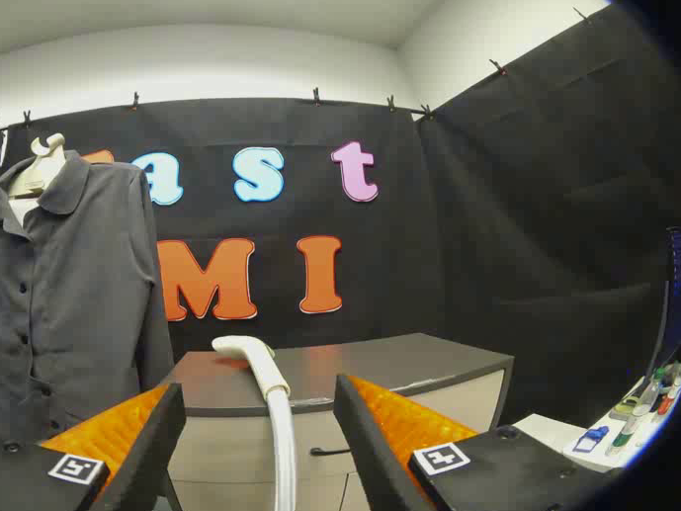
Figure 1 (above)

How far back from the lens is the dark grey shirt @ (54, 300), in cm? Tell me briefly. 33.6cm or so.
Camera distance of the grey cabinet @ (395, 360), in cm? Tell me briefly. Roughly 57.3cm.
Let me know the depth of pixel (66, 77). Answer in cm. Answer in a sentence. That's 106.3cm.
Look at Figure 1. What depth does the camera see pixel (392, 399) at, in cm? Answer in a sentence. The depth is 12.2cm.
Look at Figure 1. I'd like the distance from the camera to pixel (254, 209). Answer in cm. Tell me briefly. Around 113.8cm.
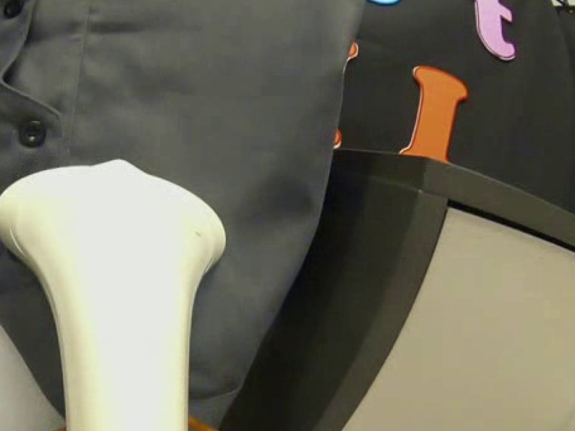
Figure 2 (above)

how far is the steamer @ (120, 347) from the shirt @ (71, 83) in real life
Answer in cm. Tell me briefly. Best guess: 17.3cm.
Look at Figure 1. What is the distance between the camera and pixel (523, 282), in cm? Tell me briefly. Maybe 103.3cm.
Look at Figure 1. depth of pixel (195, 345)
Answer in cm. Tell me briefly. 100.8cm.
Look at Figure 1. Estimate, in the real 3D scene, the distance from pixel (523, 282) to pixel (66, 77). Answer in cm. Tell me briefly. Close to 250.0cm.
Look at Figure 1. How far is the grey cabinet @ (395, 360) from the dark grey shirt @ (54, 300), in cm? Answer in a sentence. They're about 59.2cm apart.
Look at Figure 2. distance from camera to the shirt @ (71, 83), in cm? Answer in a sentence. It's 19.7cm away.
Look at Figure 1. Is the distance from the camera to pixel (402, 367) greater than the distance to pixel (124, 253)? yes
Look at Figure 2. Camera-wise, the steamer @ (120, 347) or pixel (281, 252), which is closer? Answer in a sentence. The steamer @ (120, 347) is closer.
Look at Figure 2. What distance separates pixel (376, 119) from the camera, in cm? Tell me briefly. Around 96.8cm.
